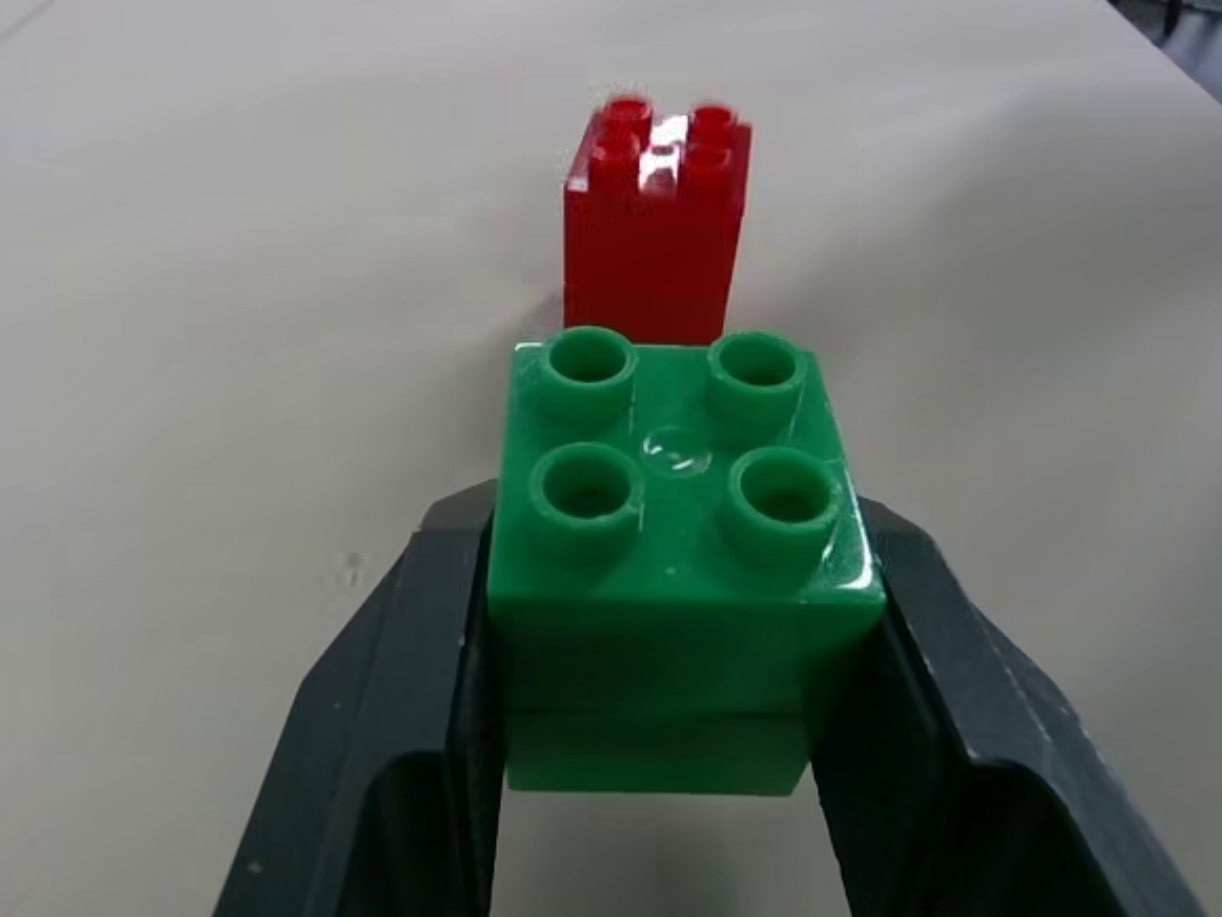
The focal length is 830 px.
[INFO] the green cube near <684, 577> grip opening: 3.2 centimeters
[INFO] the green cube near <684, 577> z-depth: 6.8 centimeters
